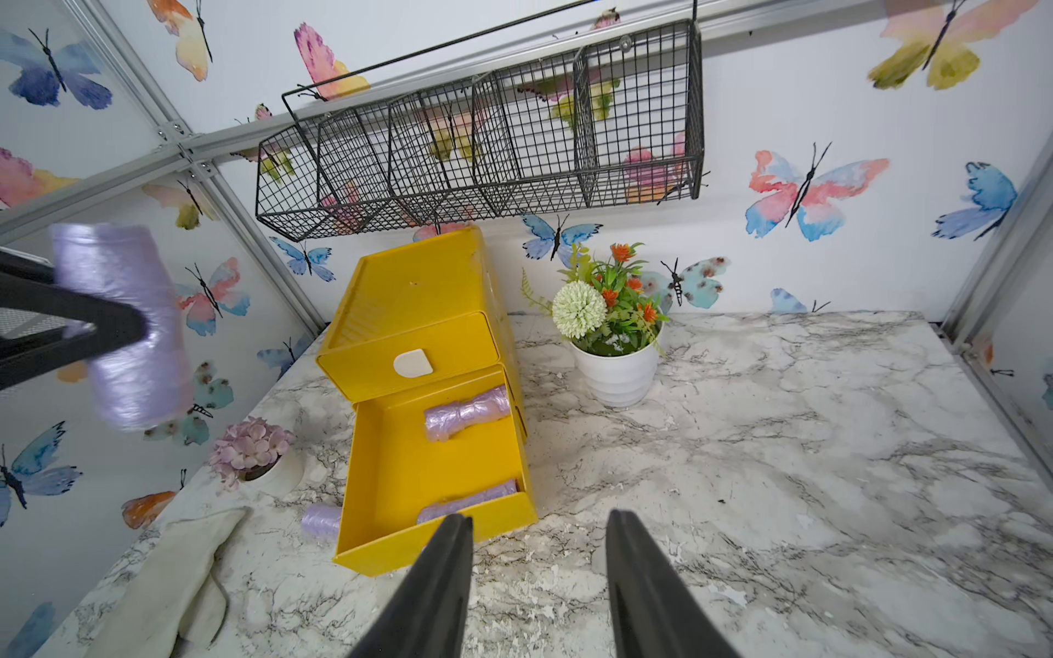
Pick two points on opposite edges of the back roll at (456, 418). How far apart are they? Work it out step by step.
Actual size: about 10.4 cm
Edges: (425, 429), (509, 401)
Size in pixels = sqrt((509 - 425)^2 + (429 - 401)^2) = 89 px
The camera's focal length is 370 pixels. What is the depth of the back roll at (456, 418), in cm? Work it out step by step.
Distance = focal length * actual size / size in pixels = 370 * 10.4 / 89 = 43.2 cm
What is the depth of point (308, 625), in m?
0.417
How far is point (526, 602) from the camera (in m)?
0.387
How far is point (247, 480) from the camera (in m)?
0.511
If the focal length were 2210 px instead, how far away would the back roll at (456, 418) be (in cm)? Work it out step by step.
Distance = focal length * actual size / size in pixels = 2210 * 10.4 / 89 = 258.2 cm
